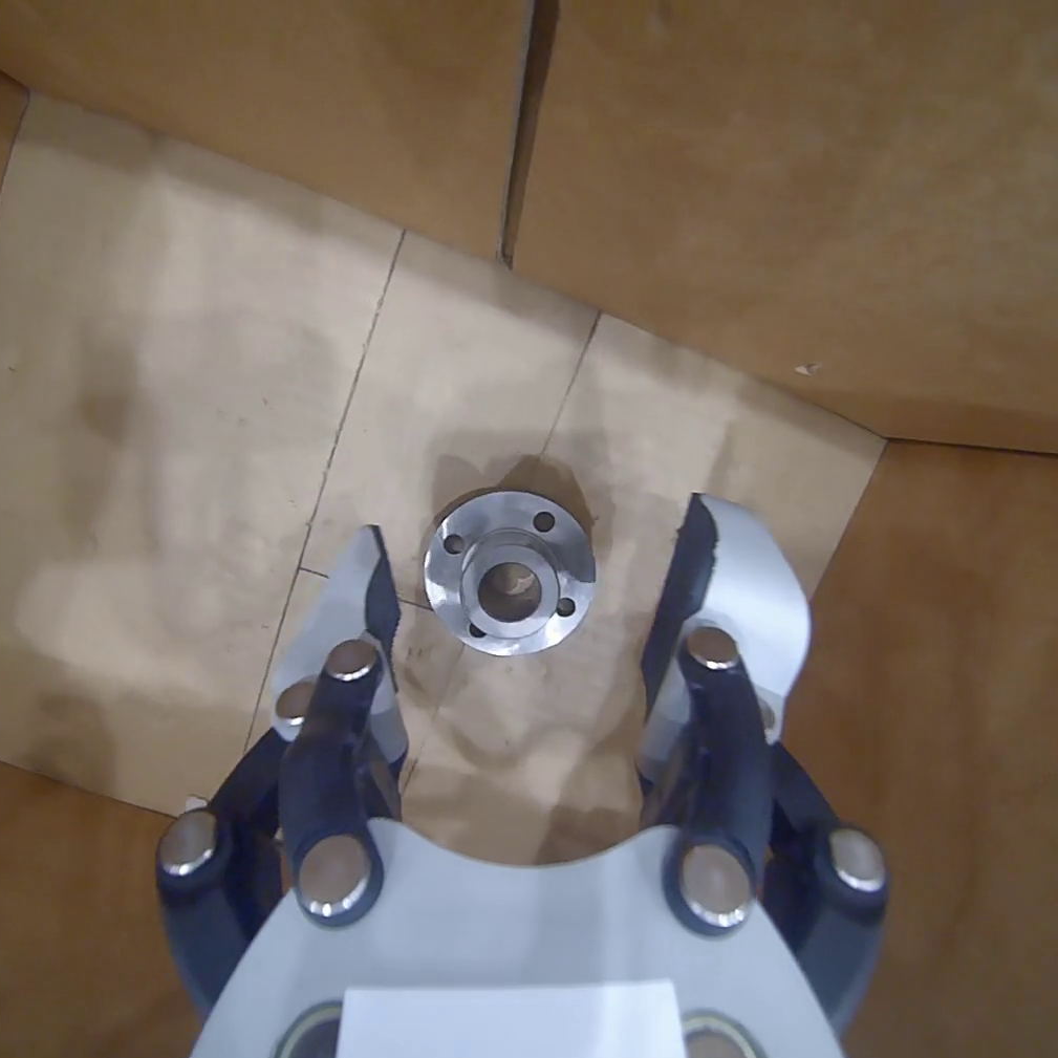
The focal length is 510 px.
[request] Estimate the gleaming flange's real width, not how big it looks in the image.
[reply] 5.4 cm.
